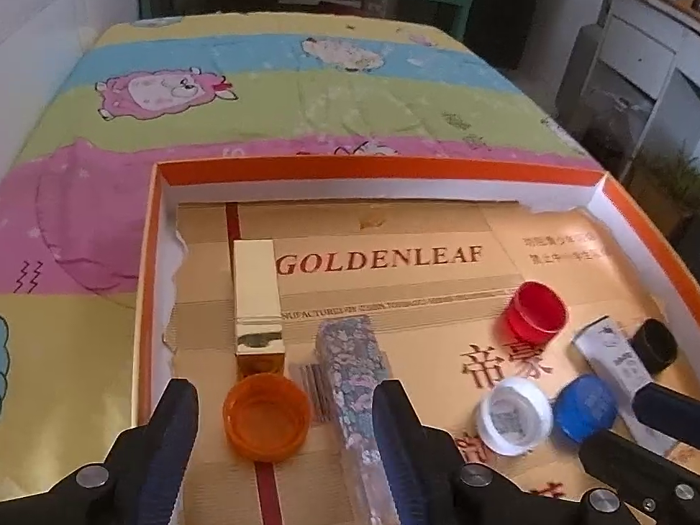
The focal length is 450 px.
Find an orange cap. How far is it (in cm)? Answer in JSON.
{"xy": [266, 406], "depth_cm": 15.0}
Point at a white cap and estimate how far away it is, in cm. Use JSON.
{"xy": [514, 416], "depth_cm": 15.0}
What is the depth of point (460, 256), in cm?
22.3
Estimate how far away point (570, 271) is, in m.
0.224
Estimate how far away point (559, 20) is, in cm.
168.3
